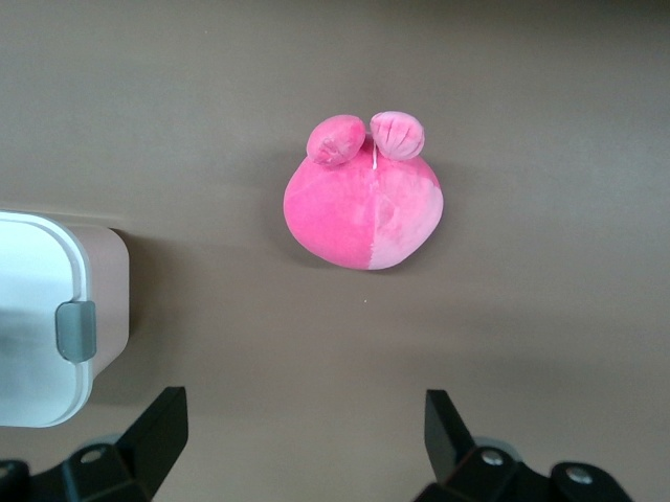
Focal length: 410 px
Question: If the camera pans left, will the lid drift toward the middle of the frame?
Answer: yes

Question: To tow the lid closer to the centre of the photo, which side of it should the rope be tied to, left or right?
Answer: right

